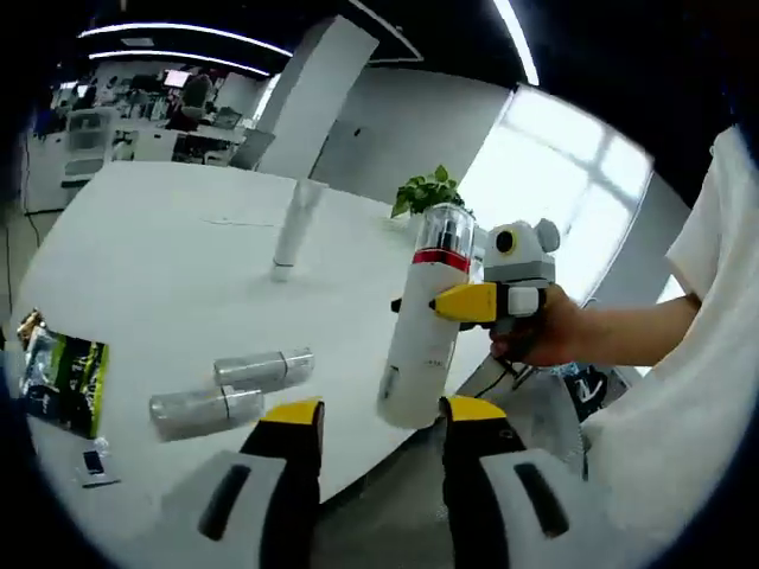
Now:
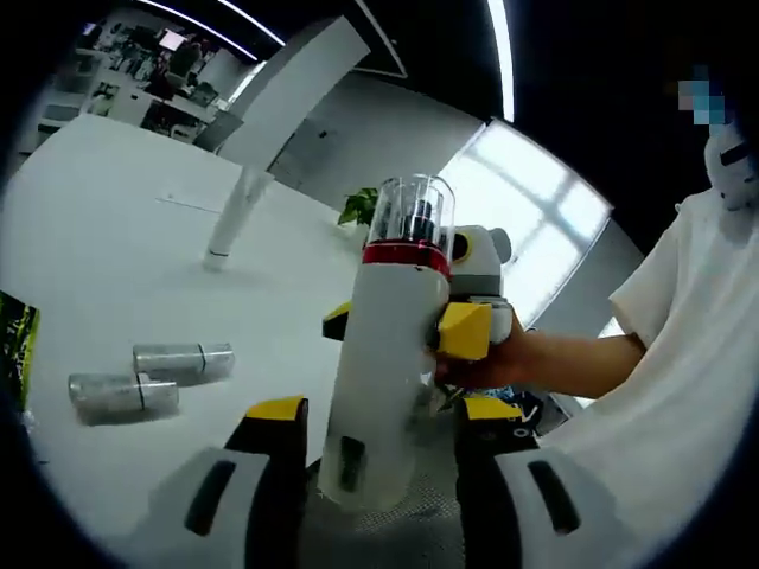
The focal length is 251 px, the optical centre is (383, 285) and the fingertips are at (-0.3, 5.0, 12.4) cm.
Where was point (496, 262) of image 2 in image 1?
[538, 250]
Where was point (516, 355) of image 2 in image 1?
[570, 331]
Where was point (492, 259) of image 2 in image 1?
[535, 247]
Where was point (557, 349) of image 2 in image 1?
[613, 321]
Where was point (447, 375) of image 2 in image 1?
[508, 352]
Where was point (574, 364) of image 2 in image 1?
[632, 331]
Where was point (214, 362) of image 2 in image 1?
[295, 366]
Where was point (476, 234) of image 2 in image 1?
[519, 229]
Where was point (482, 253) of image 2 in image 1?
[525, 244]
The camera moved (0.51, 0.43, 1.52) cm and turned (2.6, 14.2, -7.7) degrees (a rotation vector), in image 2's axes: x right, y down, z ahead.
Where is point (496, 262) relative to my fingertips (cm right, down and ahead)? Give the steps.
Match in image 1: (538, 250)
Lens distortion: too large to triangulate
Depth by eye ≈ 19.2 cm
Right of the camera ≈ 9.3 cm
Down from the camera ≈ -1.9 cm
Offset = (right, down, depth) − fingertips = (9.3, -1.9, 19.2) − (-0.3, 5.0, 12.4) = (9.6, -6.9, 6.8) cm
Between the fingers? no
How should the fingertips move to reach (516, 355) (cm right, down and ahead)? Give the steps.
Match in image 1: (570, 331)
Lens distortion: too large to triangulate
Depth by eye ≈ 20.7 cm
Right of the camera ≈ 12.5 cm
Down from the camera ≈ 6.6 cm
Offset = (right, down, depth) − fingertips = (12.5, 6.6, 20.7) − (-0.3, 5.0, 12.4) = (12.8, 1.6, 8.3) cm
Between the fingers? no
